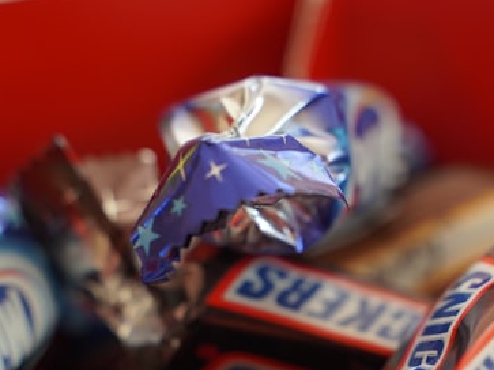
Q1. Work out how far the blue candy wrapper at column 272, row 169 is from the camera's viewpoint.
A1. 173mm.

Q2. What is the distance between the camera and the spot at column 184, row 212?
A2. 172mm.

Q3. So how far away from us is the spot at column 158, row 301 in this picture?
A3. 189mm.

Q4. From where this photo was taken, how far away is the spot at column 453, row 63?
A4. 233mm.

